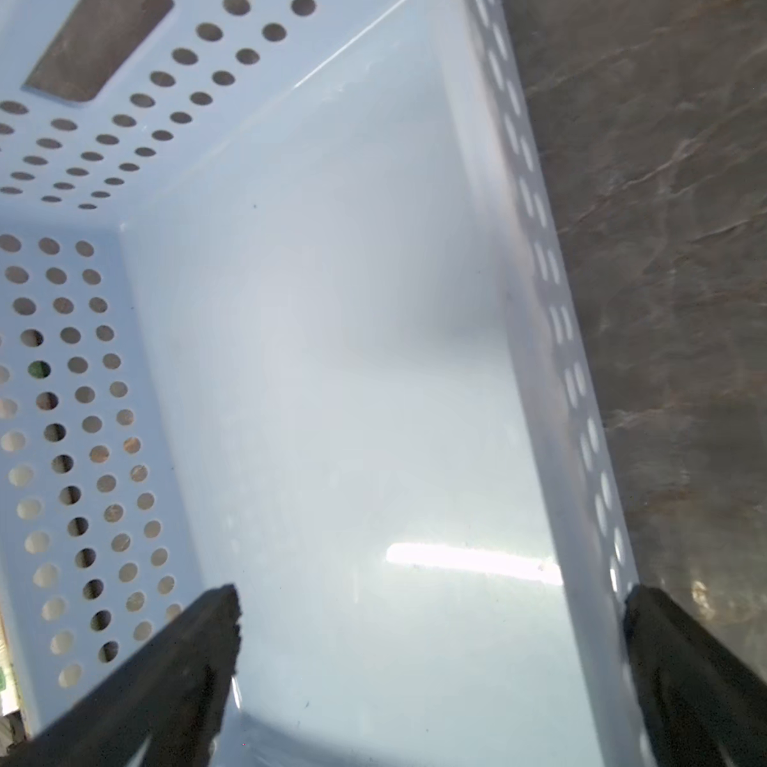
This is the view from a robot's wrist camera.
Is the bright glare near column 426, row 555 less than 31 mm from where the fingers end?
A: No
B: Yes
A: No
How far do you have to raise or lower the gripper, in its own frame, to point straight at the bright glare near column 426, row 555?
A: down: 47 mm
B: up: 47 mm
A: down: 47 mm
